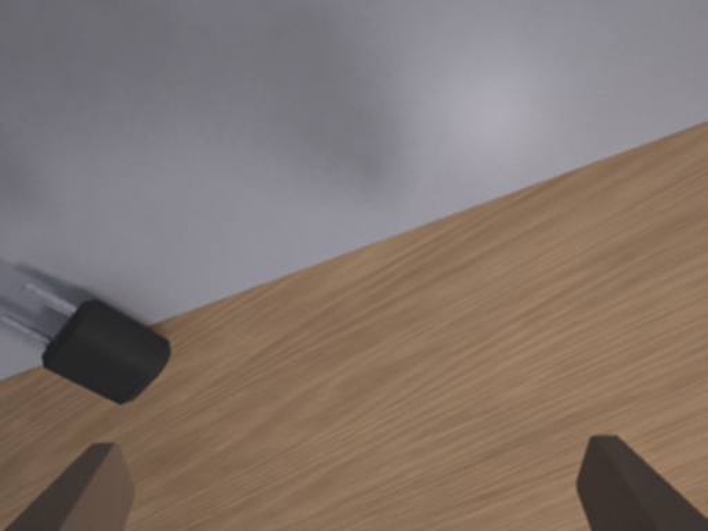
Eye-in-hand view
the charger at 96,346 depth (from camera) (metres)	0.170
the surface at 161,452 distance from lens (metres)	0.235
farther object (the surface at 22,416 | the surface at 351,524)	surface at 351,524
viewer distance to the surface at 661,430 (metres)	0.240
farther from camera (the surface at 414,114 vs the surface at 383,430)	surface at 383,430
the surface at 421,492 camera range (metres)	0.262
